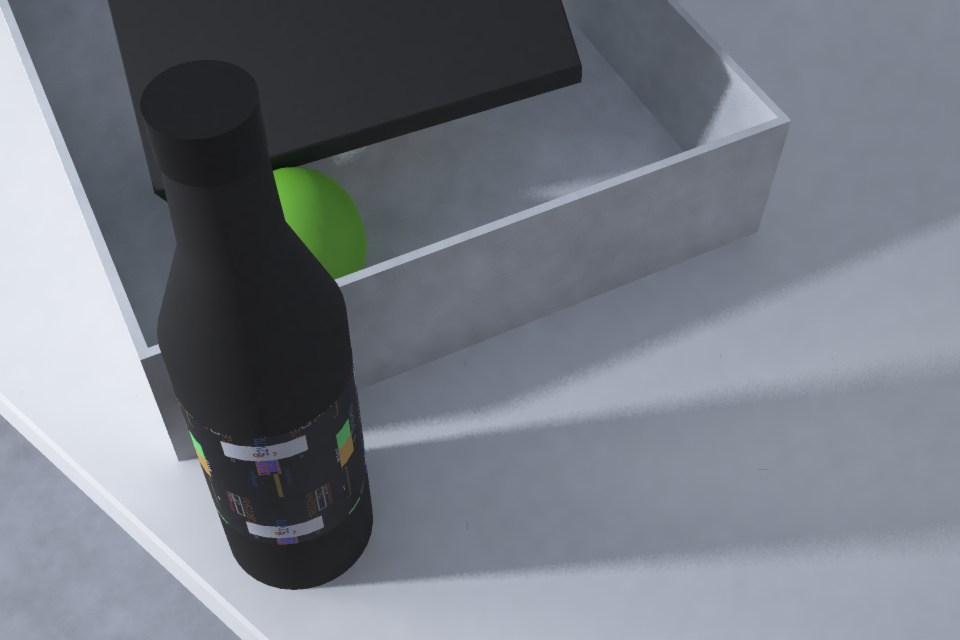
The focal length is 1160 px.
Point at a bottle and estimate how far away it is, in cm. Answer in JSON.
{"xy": [255, 338], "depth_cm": 34.0}
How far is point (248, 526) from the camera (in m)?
0.422
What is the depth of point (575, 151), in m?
0.609
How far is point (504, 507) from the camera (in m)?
0.484
